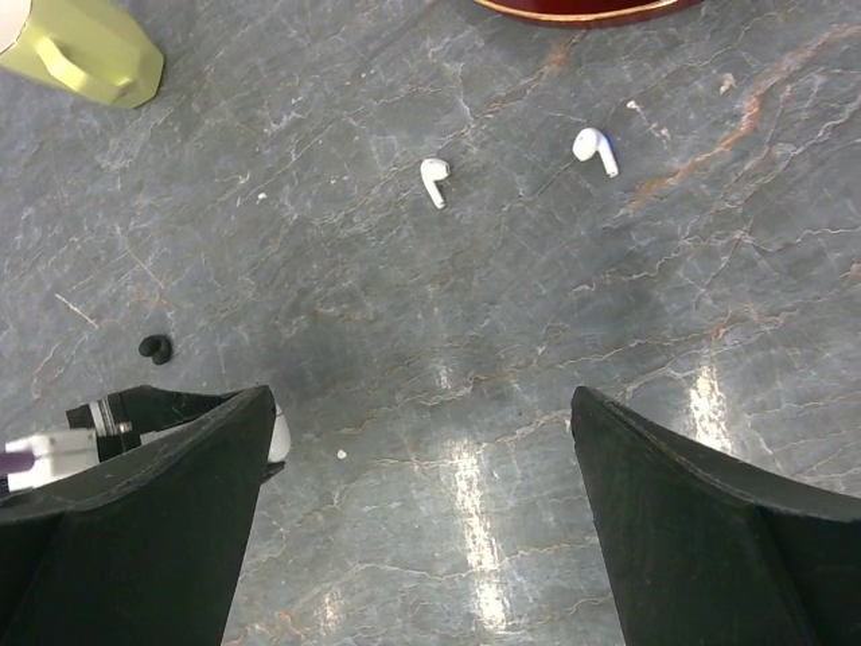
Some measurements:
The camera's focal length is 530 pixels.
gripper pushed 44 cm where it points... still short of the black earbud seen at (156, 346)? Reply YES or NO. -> NO
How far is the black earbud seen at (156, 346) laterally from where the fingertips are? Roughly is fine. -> left: 22 cm
